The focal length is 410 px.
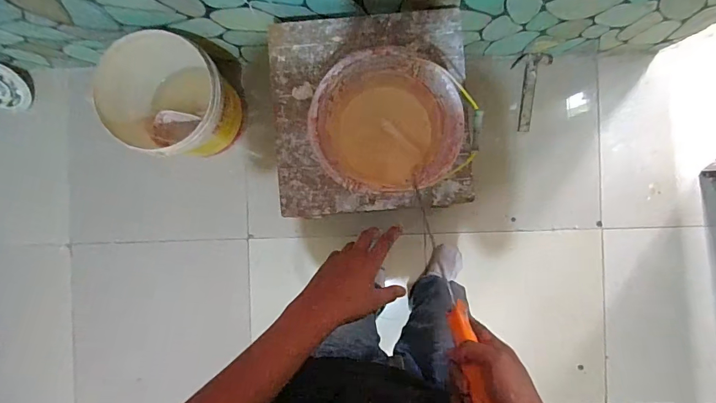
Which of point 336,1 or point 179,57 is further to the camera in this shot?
point 179,57

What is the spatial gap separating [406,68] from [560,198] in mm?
880

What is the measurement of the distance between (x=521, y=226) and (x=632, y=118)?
1.729 ft

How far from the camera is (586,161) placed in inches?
53.02

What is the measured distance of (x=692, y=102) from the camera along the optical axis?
4.242ft

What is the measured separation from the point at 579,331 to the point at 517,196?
0.501 meters

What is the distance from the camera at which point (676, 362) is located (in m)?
1.435

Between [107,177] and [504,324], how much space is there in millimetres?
1501

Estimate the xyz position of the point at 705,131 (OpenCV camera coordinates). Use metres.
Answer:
(1.151, -0.232, 1.319)

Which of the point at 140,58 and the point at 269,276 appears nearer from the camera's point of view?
the point at 140,58

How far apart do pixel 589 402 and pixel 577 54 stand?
1142 mm

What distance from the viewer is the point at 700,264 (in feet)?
4.429

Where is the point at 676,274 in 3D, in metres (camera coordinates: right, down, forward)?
(1.113, 0.255, 1.402)

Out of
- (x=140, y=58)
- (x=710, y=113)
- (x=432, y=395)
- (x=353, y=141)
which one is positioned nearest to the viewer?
(x=432, y=395)

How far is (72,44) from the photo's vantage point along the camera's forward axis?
3.979 feet

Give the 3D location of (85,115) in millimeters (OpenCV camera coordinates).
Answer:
(-933, -296, 1426)

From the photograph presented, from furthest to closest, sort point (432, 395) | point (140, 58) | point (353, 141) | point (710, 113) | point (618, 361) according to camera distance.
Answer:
point (618, 361), point (710, 113), point (140, 58), point (353, 141), point (432, 395)

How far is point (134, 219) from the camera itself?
149.8 cm

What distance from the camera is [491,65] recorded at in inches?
52.52

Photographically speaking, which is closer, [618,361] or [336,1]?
[336,1]

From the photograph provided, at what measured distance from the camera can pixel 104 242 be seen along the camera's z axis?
4.860 feet

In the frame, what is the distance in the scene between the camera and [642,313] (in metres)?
1.465

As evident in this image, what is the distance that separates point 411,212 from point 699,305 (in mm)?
1051
